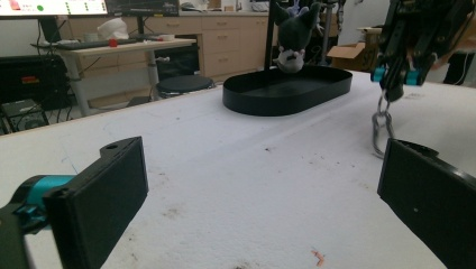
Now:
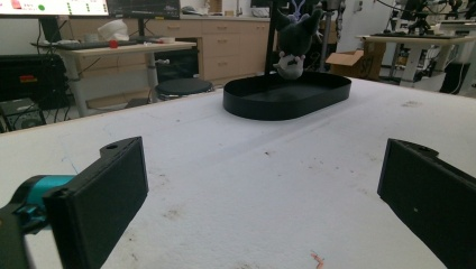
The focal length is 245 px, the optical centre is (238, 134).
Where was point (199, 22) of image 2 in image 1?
[198, 19]
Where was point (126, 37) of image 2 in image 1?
[125, 35]
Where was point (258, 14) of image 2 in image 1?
[258, 8]
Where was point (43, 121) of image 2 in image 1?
[46, 122]
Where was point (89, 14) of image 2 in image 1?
[88, 13]
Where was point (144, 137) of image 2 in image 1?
[144, 136]
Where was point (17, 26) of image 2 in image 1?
[17, 27]
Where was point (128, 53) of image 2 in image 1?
[128, 51]
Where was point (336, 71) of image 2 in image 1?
[337, 64]
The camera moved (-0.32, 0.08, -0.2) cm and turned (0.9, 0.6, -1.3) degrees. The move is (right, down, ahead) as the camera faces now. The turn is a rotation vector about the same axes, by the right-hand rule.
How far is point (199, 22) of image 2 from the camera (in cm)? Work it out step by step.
Match in image 1: (198, 19)
Lens distortion: small
With the camera's turn undone = (198, 19) rotated by (-0.9, -0.6, 1.3) degrees = (198, 23)
Parallax in x = 198 - 199 = -1 px, too small to triangulate
Depth: about 252.6 cm
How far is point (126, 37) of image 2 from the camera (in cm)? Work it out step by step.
Match in image 1: (125, 35)
Lens distortion: small
With the camera's turn undone = (125, 35) rotated by (-0.9, -0.6, 1.3) degrees = (125, 36)
Parallax in x = 125 - 126 = -1 px, too small to triangulate
Depth: about 164.6 cm
